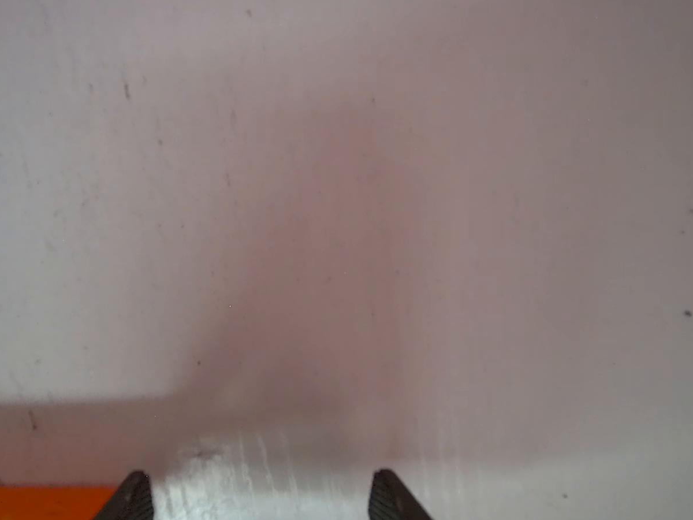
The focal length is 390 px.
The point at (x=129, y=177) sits 8.6 centimeters from the camera.
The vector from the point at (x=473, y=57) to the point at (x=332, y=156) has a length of 4.0 centimeters.
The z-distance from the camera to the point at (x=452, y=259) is 10.8 centimeters.
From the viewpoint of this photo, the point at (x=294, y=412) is 10.3 centimeters away.
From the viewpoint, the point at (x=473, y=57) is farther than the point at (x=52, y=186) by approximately 2.1 centimeters.
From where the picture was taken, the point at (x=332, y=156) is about 9.8 centimeters away.
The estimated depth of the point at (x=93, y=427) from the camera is 9.0 centimeters.
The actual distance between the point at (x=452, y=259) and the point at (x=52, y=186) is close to 10.1 centimeters.
